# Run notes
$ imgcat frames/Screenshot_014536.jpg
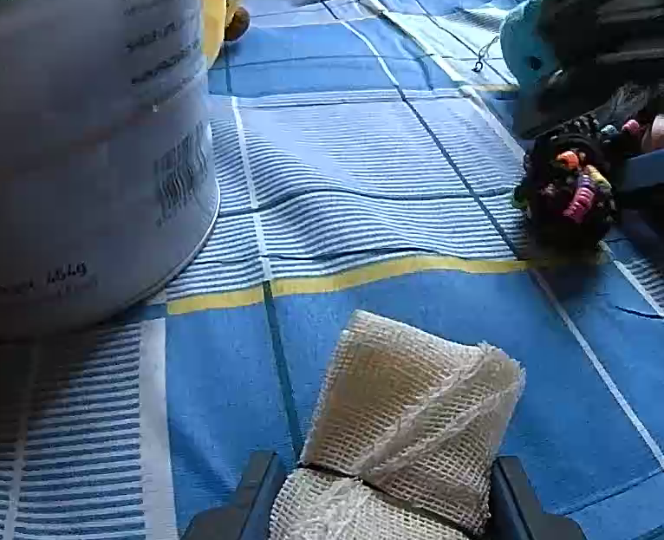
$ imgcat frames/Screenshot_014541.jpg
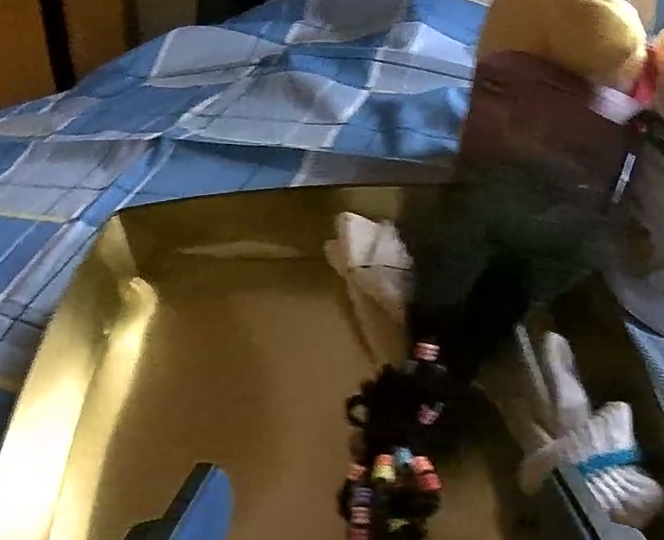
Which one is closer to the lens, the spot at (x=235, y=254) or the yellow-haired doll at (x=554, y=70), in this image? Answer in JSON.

{"result": "yellow-haired doll at (x=554, y=70)"}

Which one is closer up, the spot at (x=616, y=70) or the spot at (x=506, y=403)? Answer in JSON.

{"result": "spot at (x=506, y=403)"}

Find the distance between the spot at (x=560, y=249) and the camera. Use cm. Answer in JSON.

{"result_cm": 21.5}

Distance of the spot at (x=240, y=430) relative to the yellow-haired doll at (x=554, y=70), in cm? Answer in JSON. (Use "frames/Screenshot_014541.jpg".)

{"result_cm": 28.2}

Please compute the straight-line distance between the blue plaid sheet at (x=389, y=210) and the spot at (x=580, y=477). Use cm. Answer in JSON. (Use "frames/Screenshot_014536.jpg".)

{"result_cm": 12.3}

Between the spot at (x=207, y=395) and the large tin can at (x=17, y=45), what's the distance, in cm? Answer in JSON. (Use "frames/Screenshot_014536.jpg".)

{"result_cm": 10.4}

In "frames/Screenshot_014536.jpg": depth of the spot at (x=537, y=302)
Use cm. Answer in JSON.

{"result_cm": 17.1}

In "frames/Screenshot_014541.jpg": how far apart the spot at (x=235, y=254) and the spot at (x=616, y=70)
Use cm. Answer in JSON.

{"result_cm": 27.4}

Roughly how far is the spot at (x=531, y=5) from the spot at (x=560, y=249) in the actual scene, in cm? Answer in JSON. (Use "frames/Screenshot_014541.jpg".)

{"result_cm": 22.3}

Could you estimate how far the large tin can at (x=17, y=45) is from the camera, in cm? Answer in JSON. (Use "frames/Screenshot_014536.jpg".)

{"result_cm": 10.1}

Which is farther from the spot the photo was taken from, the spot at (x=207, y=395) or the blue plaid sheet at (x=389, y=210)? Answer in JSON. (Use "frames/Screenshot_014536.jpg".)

{"result": "blue plaid sheet at (x=389, y=210)"}

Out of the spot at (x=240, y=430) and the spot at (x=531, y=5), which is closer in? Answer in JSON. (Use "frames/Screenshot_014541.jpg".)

{"result": "spot at (x=240, y=430)"}

